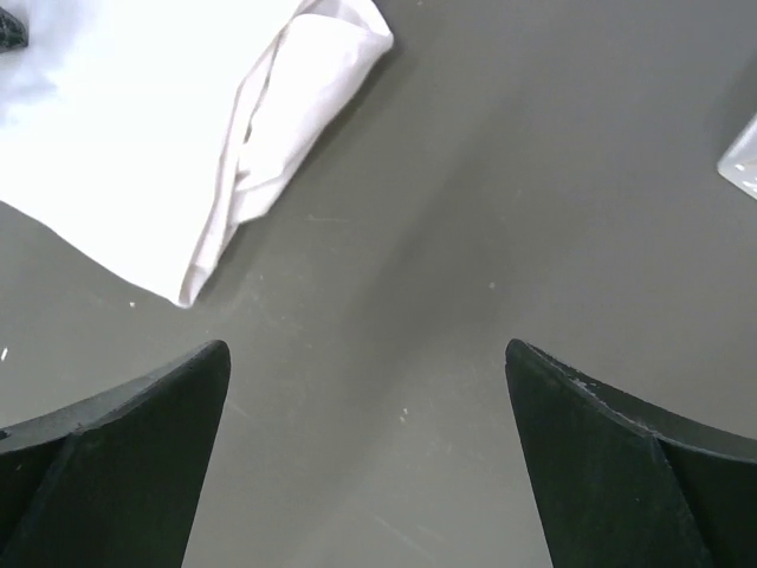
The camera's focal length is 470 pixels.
Input: For the next grasp on the white cloth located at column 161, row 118, shift left or shift right?
Output: left
Input: What's the distance to the white cloth from the camera position? (in mm)
Output: 233
